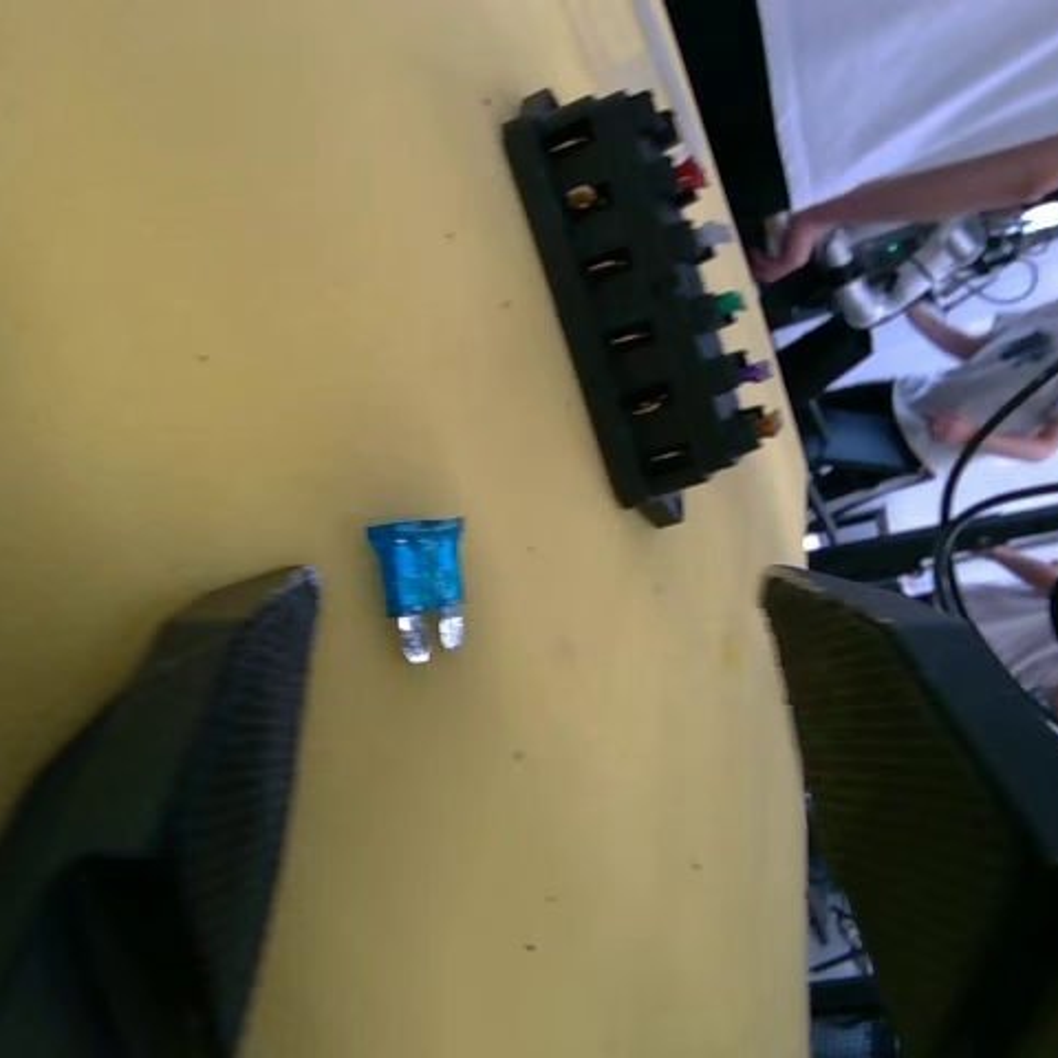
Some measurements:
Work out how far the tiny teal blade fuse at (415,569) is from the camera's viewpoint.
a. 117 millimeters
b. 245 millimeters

a

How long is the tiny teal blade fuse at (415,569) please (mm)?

20 millimeters

